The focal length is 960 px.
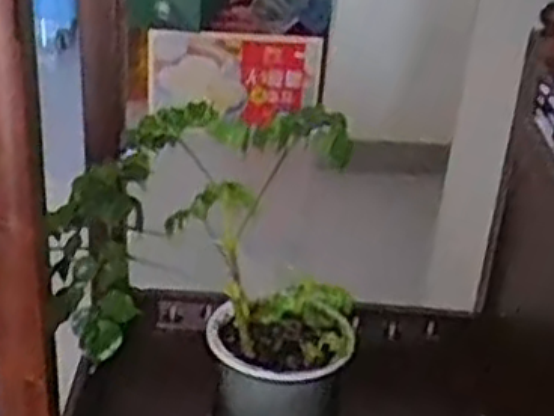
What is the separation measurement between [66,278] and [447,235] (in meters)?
1.075

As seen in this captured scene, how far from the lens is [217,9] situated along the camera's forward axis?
2445mm

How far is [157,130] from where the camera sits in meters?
0.780

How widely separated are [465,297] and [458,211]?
0.245 metres

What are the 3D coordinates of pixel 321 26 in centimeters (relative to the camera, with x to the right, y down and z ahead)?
(11.8, -50.0, 270.6)

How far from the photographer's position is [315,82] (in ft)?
8.808

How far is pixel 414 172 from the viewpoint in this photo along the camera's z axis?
8.213ft

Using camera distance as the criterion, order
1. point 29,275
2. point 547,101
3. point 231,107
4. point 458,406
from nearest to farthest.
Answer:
point 29,275 < point 547,101 < point 458,406 < point 231,107

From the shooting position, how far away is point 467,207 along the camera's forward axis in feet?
5.079

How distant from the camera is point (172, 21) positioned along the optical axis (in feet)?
8.067

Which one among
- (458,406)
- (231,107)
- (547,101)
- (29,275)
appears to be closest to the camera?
(29,275)

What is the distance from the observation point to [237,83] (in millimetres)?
2625

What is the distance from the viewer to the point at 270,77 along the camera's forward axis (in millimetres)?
2616

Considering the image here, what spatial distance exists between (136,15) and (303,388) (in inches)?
74.55

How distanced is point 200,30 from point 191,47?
0.162 feet

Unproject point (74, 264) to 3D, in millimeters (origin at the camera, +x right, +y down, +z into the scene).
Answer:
(-138, 38, 644)

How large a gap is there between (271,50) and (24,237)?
2160mm

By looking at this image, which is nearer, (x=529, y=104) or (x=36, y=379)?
(x=36, y=379)

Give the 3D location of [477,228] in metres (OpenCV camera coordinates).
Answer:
(0.321, 0.034, 1.595)

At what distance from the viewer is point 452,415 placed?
89.9cm

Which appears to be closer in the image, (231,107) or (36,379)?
(36,379)
